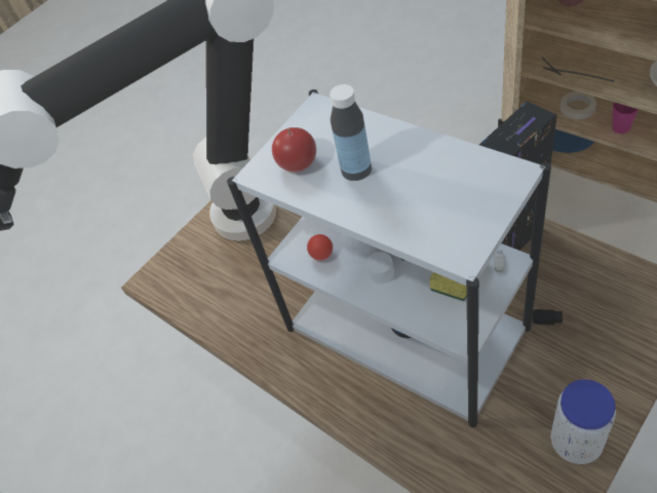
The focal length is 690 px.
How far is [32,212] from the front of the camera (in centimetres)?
273.3

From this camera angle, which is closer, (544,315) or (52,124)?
(52,124)

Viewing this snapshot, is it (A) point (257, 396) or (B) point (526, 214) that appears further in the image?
(A) point (257, 396)

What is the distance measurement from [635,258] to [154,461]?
1.426 meters

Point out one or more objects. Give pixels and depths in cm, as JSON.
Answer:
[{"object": "bottle", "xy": [349, 134], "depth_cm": 88.1}, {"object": "ball", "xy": [319, 247], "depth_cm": 109.6}, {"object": "cap", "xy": [380, 267], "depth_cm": 106.3}, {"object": "jar", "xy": [582, 421], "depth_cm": 96.7}]

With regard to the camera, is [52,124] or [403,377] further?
[403,377]

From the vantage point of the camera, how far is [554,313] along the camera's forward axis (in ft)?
3.993

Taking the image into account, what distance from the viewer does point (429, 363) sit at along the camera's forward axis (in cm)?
120.4

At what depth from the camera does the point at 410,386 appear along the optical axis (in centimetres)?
118.2

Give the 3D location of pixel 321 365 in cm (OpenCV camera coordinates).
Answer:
(-1.2, 21.6, 125.3)

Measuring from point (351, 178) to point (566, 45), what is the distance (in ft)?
5.252

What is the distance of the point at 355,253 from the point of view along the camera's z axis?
1126 millimetres

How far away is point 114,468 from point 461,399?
1261 millimetres

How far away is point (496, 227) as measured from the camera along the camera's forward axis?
86.1 cm

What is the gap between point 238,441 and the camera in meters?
1.992

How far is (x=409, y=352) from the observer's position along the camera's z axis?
4.011 ft

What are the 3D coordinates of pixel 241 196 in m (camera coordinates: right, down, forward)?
(-0.128, -0.073, 1.012)

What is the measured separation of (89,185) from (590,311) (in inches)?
84.09
